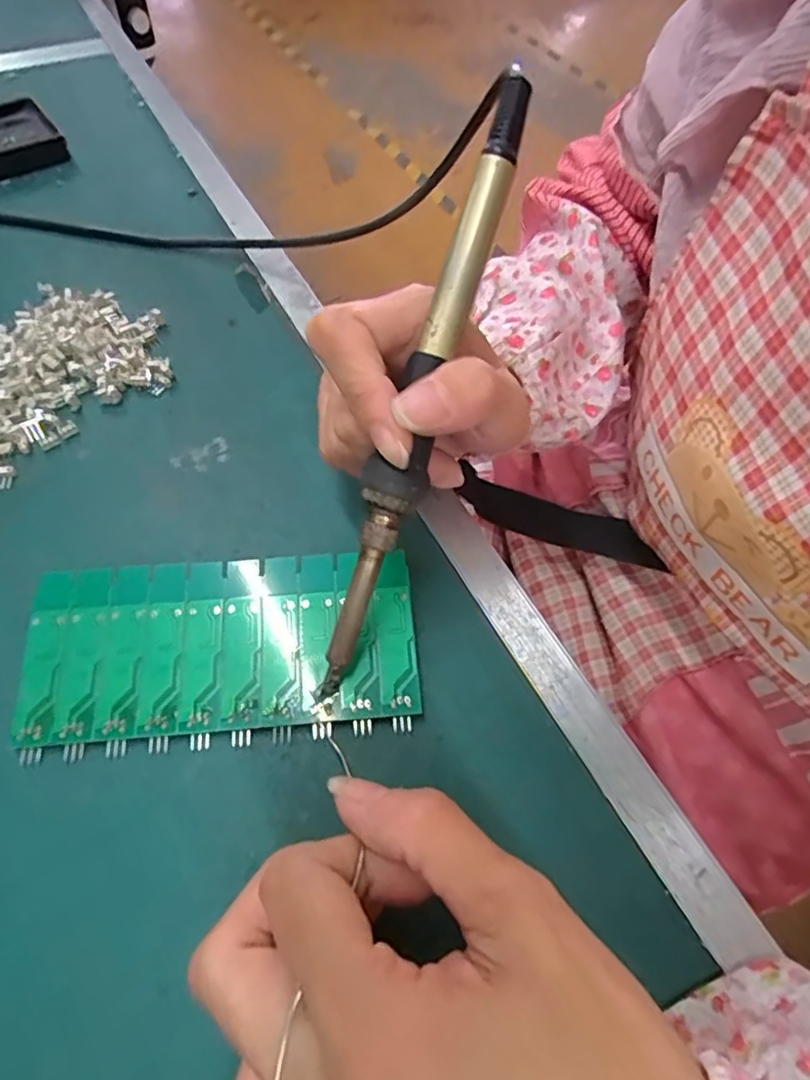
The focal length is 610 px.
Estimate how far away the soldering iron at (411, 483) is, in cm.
20.0
